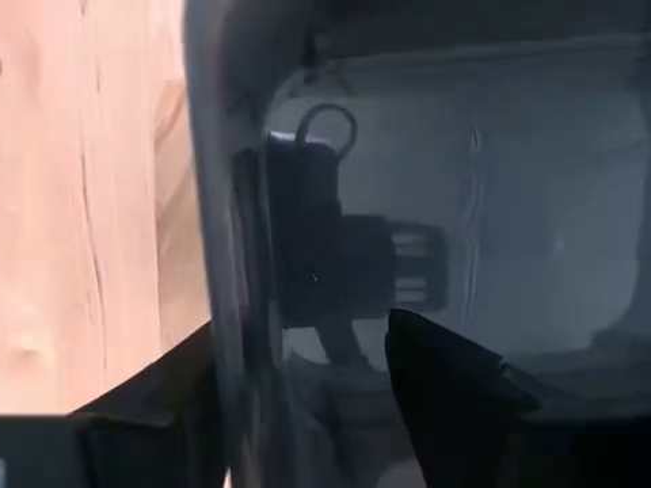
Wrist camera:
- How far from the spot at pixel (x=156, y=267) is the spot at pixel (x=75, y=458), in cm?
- Roughly 14.3 cm.
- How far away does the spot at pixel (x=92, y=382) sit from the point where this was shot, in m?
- Roughly 0.171 m.
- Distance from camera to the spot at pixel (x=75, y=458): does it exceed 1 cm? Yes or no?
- Yes.
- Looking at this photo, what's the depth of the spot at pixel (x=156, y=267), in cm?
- Roughly 16.8 cm.
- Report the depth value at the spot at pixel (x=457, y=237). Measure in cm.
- Roughly 15.4 cm.
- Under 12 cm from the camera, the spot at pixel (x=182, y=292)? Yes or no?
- No.
